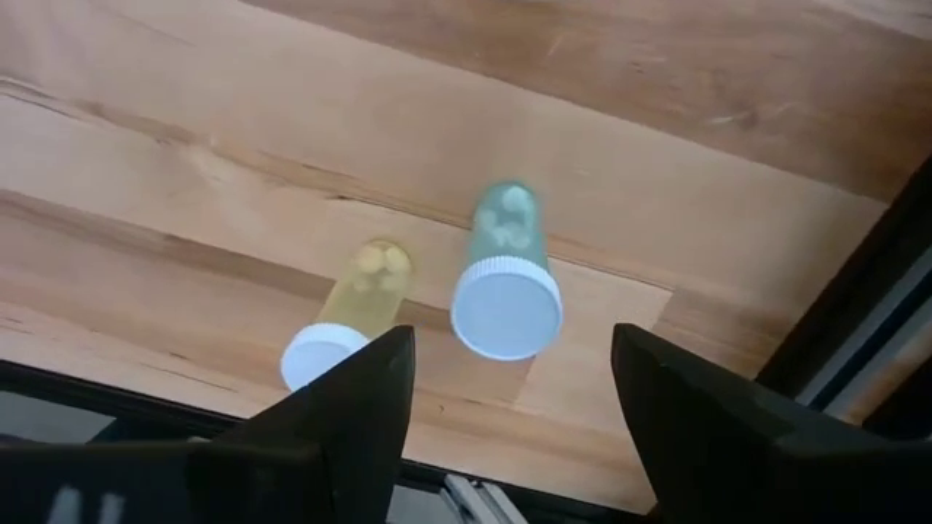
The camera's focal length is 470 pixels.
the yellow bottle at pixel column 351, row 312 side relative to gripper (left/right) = Left.
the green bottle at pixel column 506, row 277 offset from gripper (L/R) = Left: 0.4 cm.
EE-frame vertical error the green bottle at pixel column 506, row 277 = Up: 1.5 cm.
